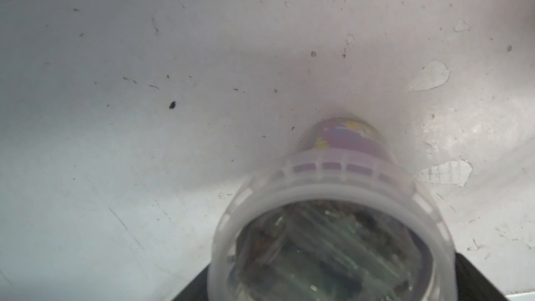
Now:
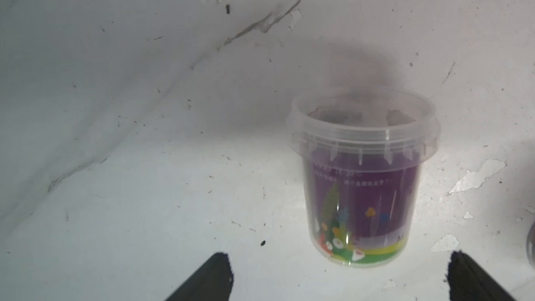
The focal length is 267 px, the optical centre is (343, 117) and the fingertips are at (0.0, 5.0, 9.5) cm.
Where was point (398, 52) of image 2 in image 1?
out of view
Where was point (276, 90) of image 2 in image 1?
out of view
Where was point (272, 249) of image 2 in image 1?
[187, 113]
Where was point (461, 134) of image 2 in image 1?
out of view
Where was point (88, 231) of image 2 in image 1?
out of view
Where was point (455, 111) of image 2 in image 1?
out of view
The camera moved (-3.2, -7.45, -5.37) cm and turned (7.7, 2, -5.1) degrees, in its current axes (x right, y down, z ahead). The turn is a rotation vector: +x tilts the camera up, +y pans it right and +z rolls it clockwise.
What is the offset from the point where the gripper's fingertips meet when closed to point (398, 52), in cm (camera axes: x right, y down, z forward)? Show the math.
Same point in image 1: out of view, so can't triangulate
Estimated depth ≈ 15.4 cm
Right of the camera ≈ 3.2 cm
Down from the camera ≈ -3.5 cm
Offset = (right, down, depth) − fingertips = (3.2, -3.5, 15.4) − (0.0, 5.0, 9.5) = (3.2, -8.5, 5.9) cm
Between the fingers? no
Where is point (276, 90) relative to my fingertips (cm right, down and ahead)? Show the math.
Same point in image 1: out of view, so can't triangulate
Estimated depth ≈ 16.0 cm
Right of the camera = (x − centre x) × depth / focal length = (276 − 343) × 16.0 / 267 = -4.0 cm
Down from the camera = (y − centre y) × depth / focal length = (90 − 117) × 16.0 / 267 = -1.6 cm
Offset = (right, down, depth) − fingertips = (-4.0, -1.6, 16.0) − (0.0, 5.0, 9.5) = (-4.0, -6.6, 6.5) cm
Between the fingers? no
